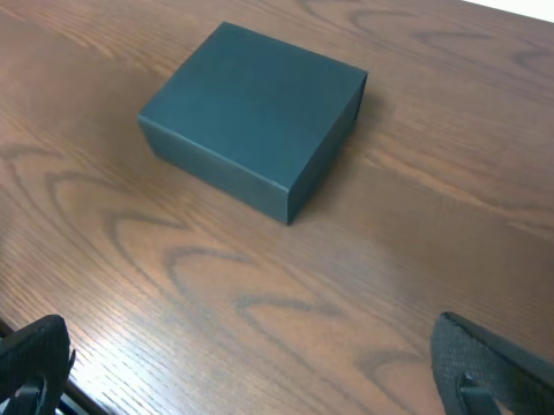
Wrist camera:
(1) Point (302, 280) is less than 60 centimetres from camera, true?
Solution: yes
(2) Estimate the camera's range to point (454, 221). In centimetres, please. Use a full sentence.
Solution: The z-distance from the camera to point (454, 221) is 43.5 centimetres.
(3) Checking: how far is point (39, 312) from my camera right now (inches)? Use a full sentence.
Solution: The depth of point (39, 312) is 15.6 inches.
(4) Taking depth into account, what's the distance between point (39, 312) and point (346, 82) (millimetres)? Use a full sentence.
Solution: From point (39, 312) to point (346, 82) it is 429 millimetres.
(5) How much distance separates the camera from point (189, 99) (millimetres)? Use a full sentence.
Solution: The estimated depth of point (189, 99) from the camera is 418 millimetres.
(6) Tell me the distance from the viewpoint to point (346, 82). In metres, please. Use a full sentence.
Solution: The depth of point (346, 82) is 0.422 metres.
